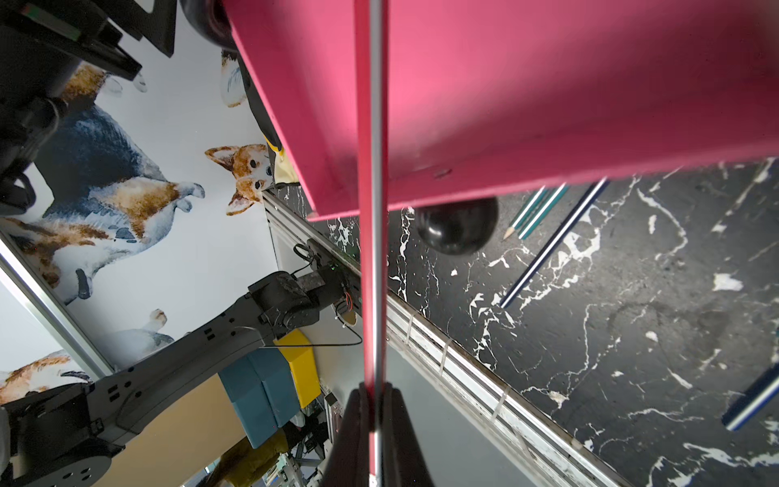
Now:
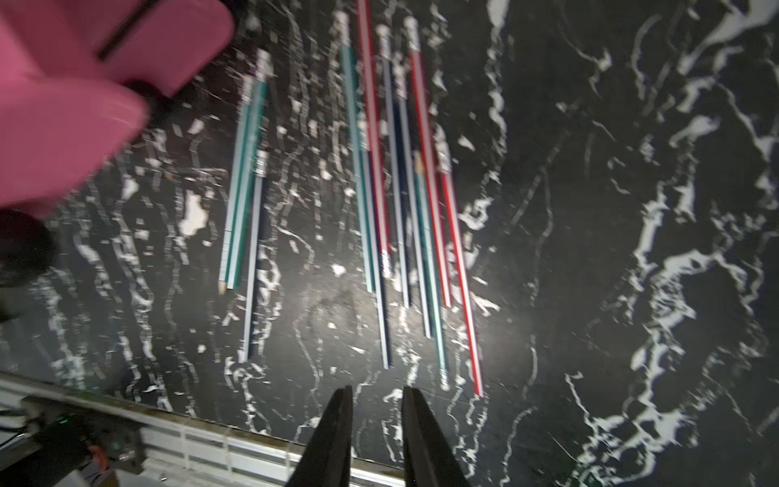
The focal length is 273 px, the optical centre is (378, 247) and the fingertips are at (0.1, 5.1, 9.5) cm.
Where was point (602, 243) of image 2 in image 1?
out of view
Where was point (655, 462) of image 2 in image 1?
out of view
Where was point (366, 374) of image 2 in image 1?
[674, 408]
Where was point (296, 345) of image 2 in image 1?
[576, 325]
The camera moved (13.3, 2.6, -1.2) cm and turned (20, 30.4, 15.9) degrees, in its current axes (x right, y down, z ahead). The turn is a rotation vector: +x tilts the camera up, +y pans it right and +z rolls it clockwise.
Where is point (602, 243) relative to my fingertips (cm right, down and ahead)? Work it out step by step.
In image 1: out of view, so can't triangulate
Depth ≈ 18.4 cm
Right of the camera = (x − centre x) × depth ÷ focal length = (602 − 378) × 18.4 ÷ 273 = 15.1 cm
Down from the camera = (y − centre y) × depth ÷ focal length = (243 − 247) × 18.4 ÷ 273 = -0.3 cm
From the fingertips = (right, down, depth) − fingertips = (15.1, -0.3, 18.4) − (0.1, 5.1, 9.5) = (15.0, -5.4, 8.9) cm
Between the fingers? no
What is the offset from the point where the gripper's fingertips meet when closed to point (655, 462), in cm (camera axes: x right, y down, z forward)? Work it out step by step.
In image 1: out of view, so can't triangulate
Depth ≈ 20.7 cm
Right of the camera ≈ 21.1 cm
Down from the camera ≈ 15.2 cm
From the fingertips = (right, down, depth) − fingertips = (21.1, 15.2, 20.7) − (0.1, 5.1, 9.5) = (21.0, 10.1, 11.2) cm
Between the fingers? no
